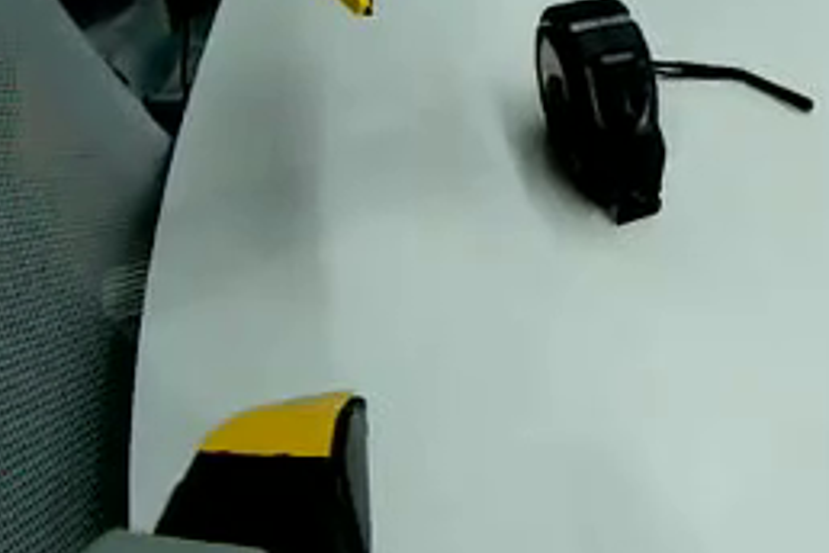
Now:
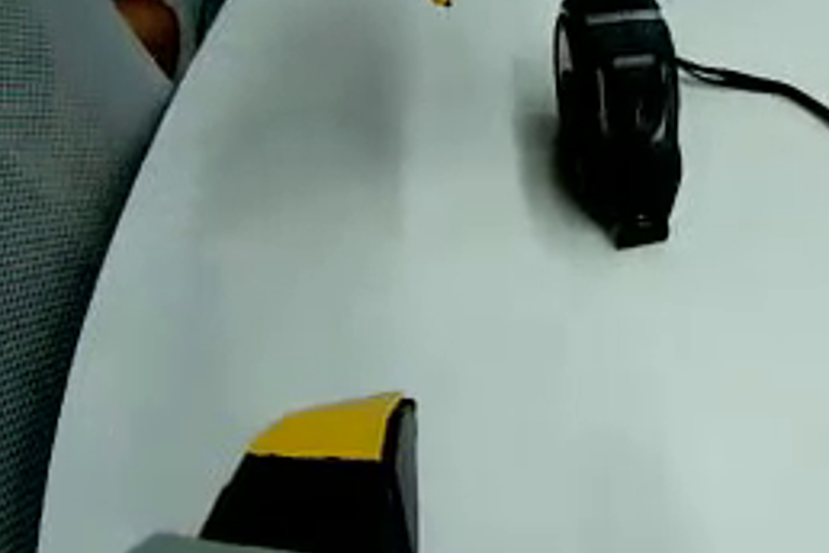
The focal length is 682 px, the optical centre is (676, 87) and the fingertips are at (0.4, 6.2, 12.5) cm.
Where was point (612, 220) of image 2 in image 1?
[610, 200]
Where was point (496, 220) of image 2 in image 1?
[500, 216]
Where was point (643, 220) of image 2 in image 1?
[639, 196]
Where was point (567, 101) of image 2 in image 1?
[551, 102]
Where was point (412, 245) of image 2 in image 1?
[424, 253]
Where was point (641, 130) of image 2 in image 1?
[630, 116]
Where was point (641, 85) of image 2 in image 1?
[625, 77]
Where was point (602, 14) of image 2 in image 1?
[582, 22]
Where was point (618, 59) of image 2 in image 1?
[604, 57]
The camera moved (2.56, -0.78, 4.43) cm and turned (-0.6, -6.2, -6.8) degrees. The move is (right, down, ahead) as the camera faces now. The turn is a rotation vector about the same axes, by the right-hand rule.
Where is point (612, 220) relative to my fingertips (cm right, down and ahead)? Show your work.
Same point in image 1: (610, 200)
Lens distortion: small
Corrected for the turn = (610, 200) rotated by (0.6, 6.2, 6.8) degrees = (671, 188)
Shift in x = 671 - 612 = 59 px
Pixels from centre = 671 - 676 = -5 px
Depth = (focal length * move right - pixels from centre * move ahead) / shift = (682 * 2.56 - (-5) * 4.43) / 59 = (1745.92 - (-22.15)) / 59 = 1768.07 / 59 = 30.0 cm
Right of the camera = (x - centre x) * depth / focal length = (612 - 676) * 30.0 / 682 = -2.8 cm
Down from the camera = (y - centre y) * depth / focal length = (220 - 87) * 30.0 / 682 = 5.9 cm
Offset = (right, down, depth) - fingertips = (-2.8, 5.9, 30.0) - (0.4, 6.2, 12.5) = (-3.2, -0.3, 17.5) cm
Is that point where the fingertips would close? no
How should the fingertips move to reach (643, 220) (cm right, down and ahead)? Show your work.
Same point in image 1: (639, 196)
Lens distortion: small
Corrected for the turn = (639, 196) rotated by (0.6, 6.2, 6.8) degrees = (700, 188)
Shift in x = 700 - 643 = 57 px
Pixels from centre = 700 - 676 = 24 px
Depth = (focal length * move right - pixels from centre * move ahead) / shift = (682 * 2.56 - 24 * 4.43) / 57 = (1745.92 - 106.32) / 57 = 1639.6 / 57 = 28.8 cm
Right of the camera = (x - centre x) * depth / focal length = (643 - 676) * 28.8 / 682 = -1.4 cm
Down from the camera = (y - centre y) * depth / focal length = (220 - 87) * 28.8 / 682 = 5.6 cm
Offset = (right, down, depth) - fingertips = (-1.4, 5.6, 28.8) - (0.4, 6.2, 12.5) = (-1.8, -0.6, 16.3) cm
Is that point where the fingertips would close? no
